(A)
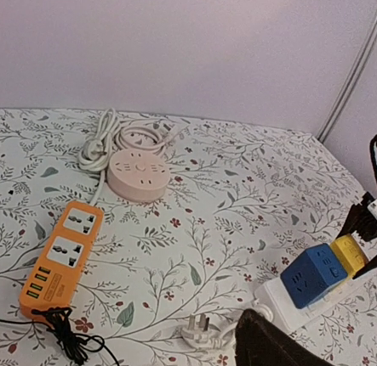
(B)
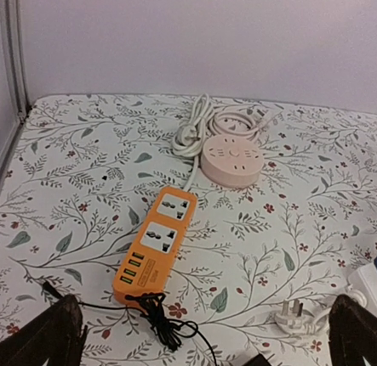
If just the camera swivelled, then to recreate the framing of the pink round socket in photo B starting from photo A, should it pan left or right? left
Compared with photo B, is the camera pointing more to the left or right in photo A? right
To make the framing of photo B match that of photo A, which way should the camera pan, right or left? right
